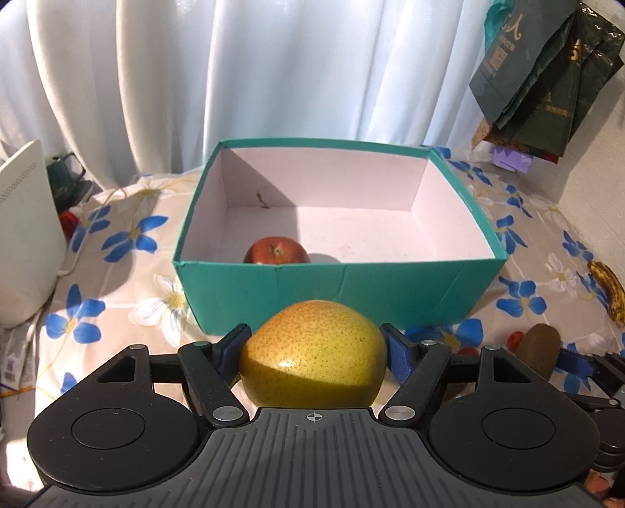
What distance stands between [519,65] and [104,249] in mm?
705

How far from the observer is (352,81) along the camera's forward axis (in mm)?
488

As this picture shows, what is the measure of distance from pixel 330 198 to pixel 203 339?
0.26 meters

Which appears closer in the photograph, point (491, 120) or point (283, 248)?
point (283, 248)

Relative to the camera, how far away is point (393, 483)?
0.04 meters

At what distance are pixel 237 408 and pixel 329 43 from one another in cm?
54.7

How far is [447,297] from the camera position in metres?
0.26

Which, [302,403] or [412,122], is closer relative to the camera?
[302,403]

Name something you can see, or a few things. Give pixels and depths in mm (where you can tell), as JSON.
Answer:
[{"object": "kiwi", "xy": [537, 352]}, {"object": "white appliance", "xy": [27, 235]}, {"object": "red apple", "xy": [276, 252], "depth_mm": 280}, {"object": "teal box", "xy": [332, 289], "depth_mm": 229}, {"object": "yellow-green pear", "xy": [313, 352], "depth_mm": 100}]

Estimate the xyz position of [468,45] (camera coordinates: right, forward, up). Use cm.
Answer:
(33.1, 43.3, 45.5)

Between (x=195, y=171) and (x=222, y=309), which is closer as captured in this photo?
(x=222, y=309)

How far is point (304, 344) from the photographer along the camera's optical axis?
0.333ft

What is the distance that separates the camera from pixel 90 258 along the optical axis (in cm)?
31.9

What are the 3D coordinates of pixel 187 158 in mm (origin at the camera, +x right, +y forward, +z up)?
(-234, 486, 186)

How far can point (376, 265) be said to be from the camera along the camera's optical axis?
212 mm

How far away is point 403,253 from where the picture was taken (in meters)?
0.37

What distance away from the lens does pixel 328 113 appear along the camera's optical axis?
1.748 feet

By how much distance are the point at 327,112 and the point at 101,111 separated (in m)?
0.43
